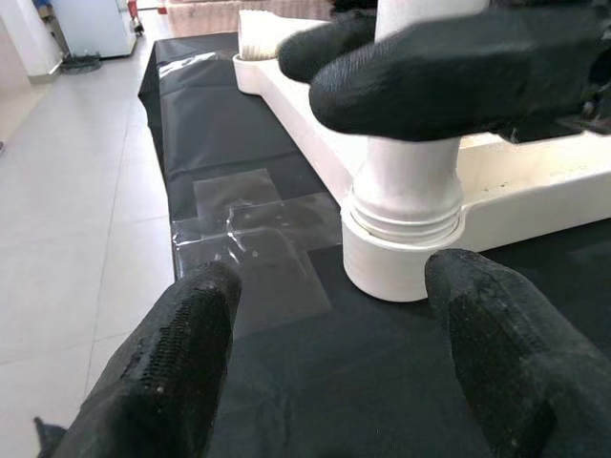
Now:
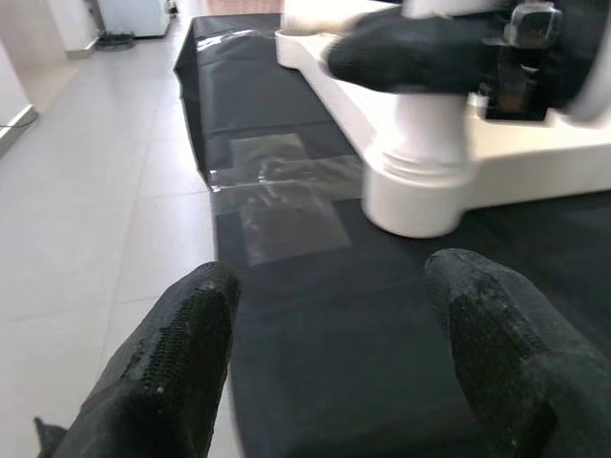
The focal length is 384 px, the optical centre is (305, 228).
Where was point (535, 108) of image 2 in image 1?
moved
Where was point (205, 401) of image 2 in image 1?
on the gripper
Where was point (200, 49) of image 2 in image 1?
[161, 75]
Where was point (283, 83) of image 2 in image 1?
[246, 111]
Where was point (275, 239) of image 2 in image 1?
[245, 306]
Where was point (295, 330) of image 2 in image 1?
[272, 428]
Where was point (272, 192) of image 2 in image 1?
[241, 244]
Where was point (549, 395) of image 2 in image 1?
on the gripper
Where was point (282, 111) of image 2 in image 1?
[249, 143]
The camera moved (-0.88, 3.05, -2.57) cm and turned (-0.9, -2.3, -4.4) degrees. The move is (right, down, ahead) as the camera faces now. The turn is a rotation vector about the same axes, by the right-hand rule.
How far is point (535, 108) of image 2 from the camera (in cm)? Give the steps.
Same point in image 1: it moved, so can't triangulate
Estimated depth ≈ 14.7 cm
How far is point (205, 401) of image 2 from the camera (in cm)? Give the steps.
Same point in image 1: it moves with the camera, so can't triangulate
Estimated depth ≈ 7.3 cm
